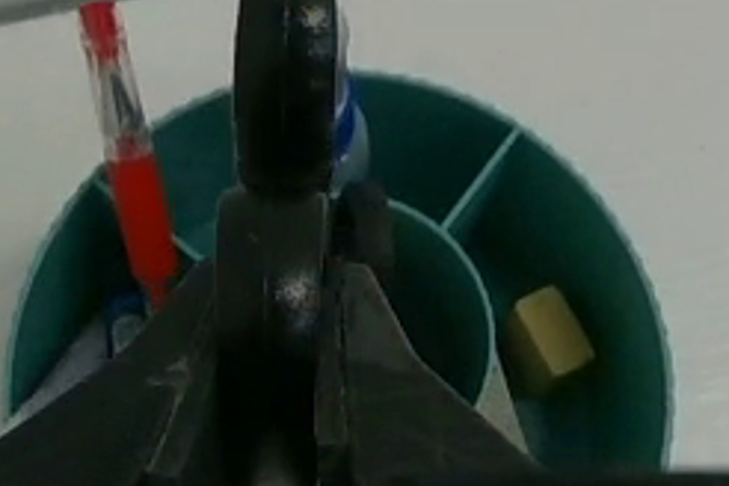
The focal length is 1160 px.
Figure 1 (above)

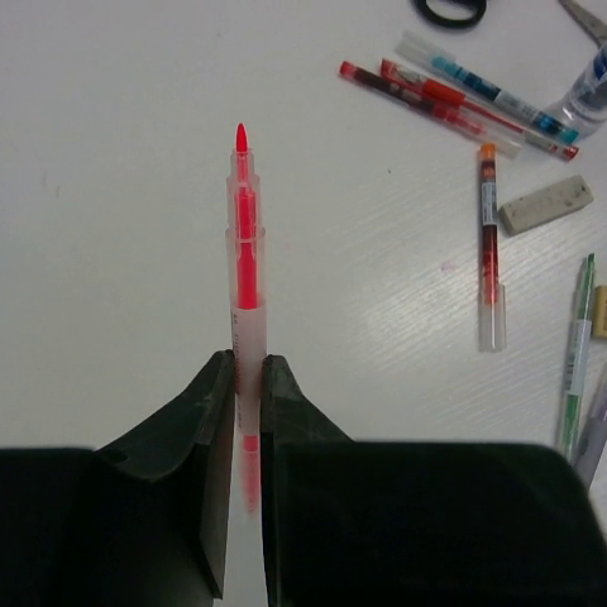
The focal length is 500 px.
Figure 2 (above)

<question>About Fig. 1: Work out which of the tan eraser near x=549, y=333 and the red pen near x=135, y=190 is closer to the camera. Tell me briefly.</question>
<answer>the red pen</answer>
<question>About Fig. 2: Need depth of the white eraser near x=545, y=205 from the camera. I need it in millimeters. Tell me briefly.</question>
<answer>Maybe 318mm.</answer>
